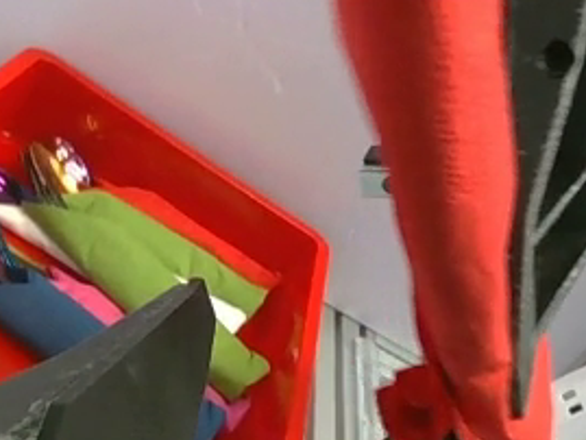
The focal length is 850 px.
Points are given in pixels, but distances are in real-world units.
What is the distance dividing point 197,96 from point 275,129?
0.070m

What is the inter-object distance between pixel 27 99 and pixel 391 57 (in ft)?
2.107

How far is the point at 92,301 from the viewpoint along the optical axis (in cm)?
60.8

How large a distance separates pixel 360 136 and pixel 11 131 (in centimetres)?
27.8

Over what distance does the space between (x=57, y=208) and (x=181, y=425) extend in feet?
1.750

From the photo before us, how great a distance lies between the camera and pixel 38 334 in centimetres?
56.9

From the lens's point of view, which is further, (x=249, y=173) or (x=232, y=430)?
(x=249, y=173)

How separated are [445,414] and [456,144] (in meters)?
0.073

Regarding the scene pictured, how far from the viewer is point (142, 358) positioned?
12.0 centimetres

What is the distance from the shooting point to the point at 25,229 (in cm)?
63.8

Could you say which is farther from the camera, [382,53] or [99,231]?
[99,231]

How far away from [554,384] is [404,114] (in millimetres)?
424

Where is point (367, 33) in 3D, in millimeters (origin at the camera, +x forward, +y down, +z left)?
(102, -22, -9)

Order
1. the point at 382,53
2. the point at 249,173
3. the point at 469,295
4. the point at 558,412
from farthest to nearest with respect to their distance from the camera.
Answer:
the point at 249,173 → the point at 558,412 → the point at 469,295 → the point at 382,53

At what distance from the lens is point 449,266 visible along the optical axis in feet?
0.436

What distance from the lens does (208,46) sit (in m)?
0.705

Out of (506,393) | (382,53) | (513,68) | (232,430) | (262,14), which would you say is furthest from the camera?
(262,14)

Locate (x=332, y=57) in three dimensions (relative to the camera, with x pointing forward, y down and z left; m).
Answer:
(0.705, -0.134, -0.034)

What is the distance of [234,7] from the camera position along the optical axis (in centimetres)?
68.8

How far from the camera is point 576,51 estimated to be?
191 mm

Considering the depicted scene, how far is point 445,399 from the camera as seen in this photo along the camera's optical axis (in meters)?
0.165

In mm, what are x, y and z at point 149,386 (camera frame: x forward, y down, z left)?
(123, 23, 19)

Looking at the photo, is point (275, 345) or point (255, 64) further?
point (255, 64)
